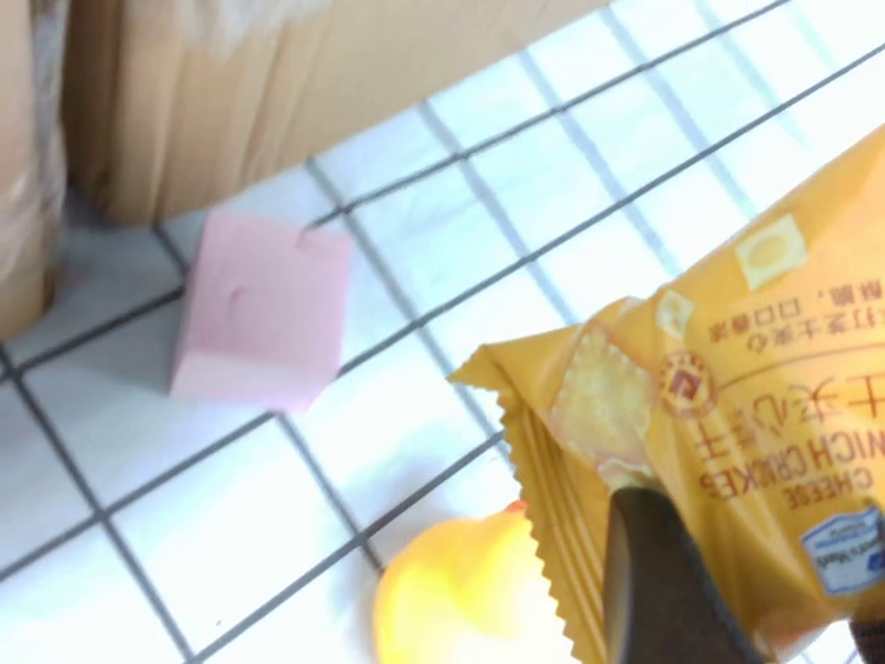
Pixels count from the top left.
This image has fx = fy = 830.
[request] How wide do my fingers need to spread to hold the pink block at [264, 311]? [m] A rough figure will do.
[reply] 0.04 metres wide.
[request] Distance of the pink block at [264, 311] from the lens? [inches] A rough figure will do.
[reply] The camera is 8 inches from the pink block at [264, 311].
